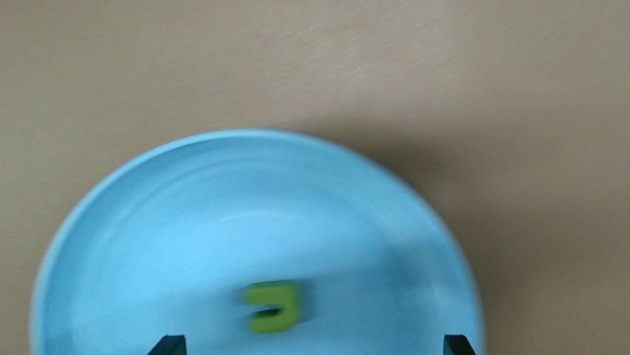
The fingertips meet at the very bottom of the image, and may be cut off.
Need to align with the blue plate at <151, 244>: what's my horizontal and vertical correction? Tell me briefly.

Correction is 7.9cm left and 2.9cm up.

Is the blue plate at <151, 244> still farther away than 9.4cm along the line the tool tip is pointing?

no

